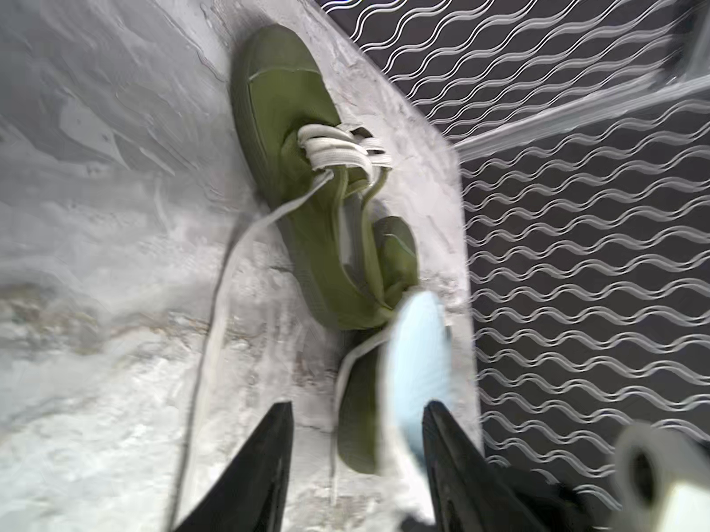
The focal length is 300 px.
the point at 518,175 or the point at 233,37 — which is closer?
the point at 233,37

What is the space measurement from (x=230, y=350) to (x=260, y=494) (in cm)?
17.1

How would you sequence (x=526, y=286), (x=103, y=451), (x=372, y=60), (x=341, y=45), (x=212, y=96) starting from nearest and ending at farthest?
(x=103, y=451)
(x=212, y=96)
(x=341, y=45)
(x=372, y=60)
(x=526, y=286)

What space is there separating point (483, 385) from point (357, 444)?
1.654 ft

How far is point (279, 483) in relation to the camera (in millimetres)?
86

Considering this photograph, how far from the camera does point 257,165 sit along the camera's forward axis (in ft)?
0.785

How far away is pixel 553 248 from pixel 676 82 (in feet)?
1.063

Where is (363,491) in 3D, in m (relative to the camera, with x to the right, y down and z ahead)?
(0.010, 0.227, 0.330)

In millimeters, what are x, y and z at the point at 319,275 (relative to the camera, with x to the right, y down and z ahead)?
(-30, 7, 255)

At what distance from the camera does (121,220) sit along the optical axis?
0.181m

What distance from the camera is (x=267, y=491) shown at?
0.076m

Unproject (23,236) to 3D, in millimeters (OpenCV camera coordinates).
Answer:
(-165, -14, 150)

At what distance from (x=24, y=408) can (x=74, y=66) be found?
0.172m

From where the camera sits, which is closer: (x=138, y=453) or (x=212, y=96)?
(x=138, y=453)

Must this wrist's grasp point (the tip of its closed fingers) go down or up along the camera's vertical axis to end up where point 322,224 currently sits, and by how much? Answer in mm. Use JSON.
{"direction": "up", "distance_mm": 80}

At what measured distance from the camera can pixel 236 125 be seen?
0.244 m

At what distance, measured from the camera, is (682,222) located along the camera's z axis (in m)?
0.498

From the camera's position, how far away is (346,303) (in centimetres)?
26.7

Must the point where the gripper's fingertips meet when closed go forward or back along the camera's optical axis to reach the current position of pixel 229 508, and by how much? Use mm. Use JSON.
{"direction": "back", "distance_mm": 36}

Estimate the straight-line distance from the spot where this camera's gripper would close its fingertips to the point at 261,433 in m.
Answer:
0.031

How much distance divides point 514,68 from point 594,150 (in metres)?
0.249

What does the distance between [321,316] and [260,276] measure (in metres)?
0.065

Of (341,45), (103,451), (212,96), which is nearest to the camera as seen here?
(103,451)

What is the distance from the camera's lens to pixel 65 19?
0.166 metres

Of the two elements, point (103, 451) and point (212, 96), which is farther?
point (212, 96)

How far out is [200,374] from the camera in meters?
0.210

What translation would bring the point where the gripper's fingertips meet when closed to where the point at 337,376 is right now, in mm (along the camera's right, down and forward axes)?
(-20, 60, 216)
